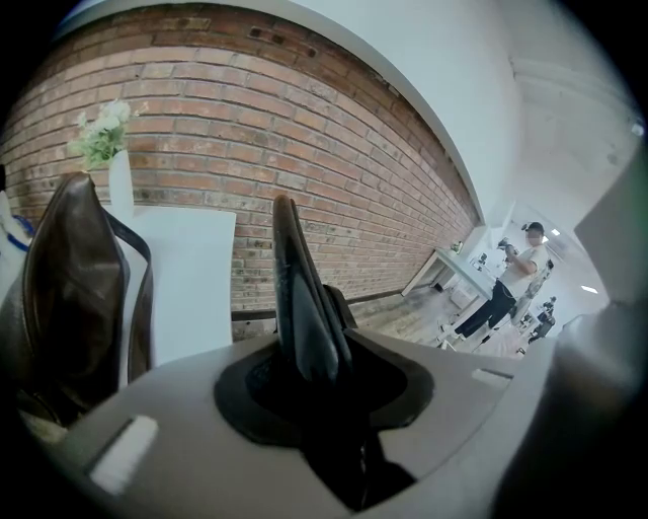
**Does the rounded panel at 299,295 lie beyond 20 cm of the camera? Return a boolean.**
False

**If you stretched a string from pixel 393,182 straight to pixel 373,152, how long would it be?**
22.4 cm

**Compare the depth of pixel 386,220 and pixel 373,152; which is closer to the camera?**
Pixel 373,152

